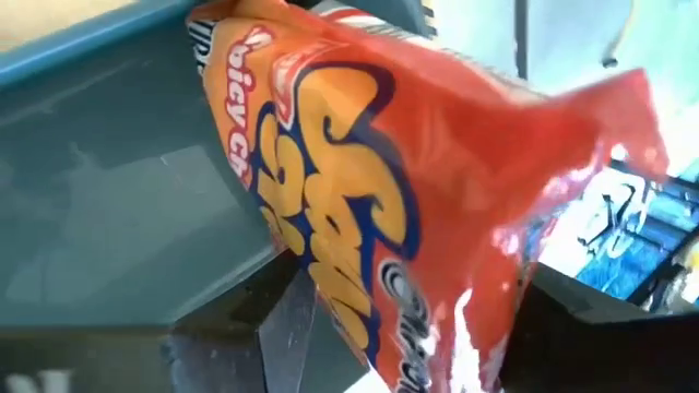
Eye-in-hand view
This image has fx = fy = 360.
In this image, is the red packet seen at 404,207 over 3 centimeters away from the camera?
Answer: yes
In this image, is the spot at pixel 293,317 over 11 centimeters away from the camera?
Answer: no
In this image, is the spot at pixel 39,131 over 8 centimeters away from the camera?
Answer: yes
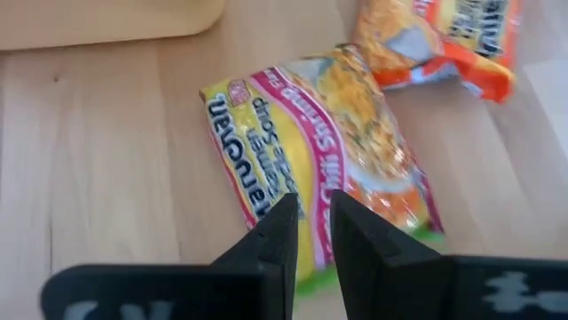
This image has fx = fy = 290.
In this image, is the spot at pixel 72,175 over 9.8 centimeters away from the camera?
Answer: yes
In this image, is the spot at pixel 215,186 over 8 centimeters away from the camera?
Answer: yes
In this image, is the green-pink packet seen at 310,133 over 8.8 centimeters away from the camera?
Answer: yes
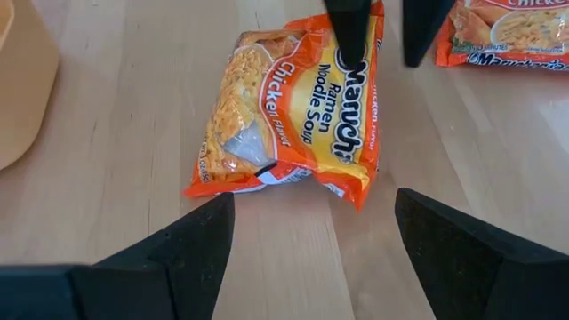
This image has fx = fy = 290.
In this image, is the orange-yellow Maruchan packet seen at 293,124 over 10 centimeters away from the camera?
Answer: yes
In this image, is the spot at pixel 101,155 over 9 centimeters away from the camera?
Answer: yes
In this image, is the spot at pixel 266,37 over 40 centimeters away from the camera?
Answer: no
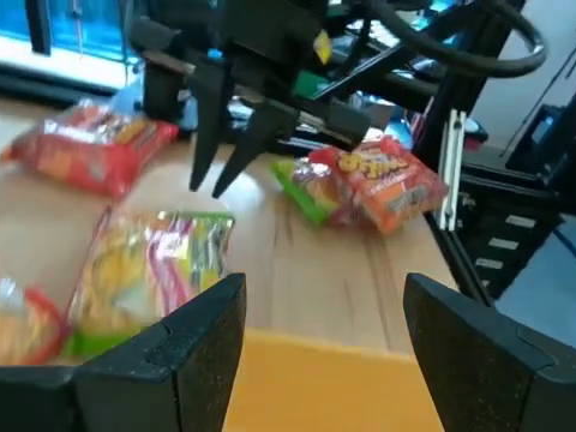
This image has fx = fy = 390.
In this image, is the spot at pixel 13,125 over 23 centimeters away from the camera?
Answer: yes
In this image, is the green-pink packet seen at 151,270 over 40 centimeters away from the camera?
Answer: no
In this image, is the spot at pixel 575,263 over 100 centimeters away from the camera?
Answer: yes
